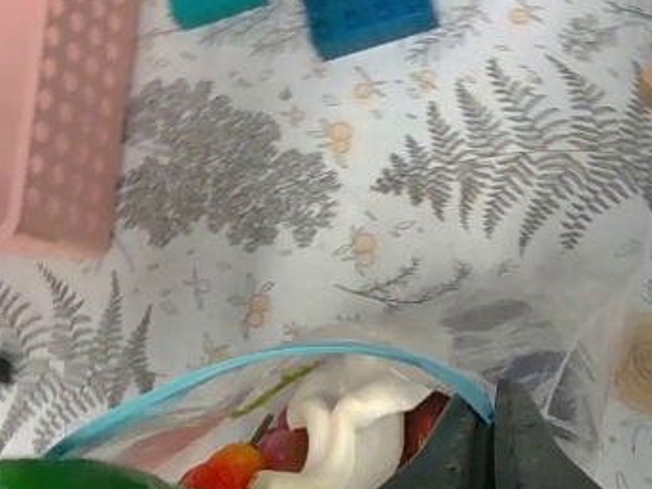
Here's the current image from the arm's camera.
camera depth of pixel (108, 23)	17.7 inches.
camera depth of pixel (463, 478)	3.8 inches.
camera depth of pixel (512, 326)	15.0 inches.
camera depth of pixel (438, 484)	3.7 inches.
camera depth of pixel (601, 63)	15.6 inches.
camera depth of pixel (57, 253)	17.5 inches.
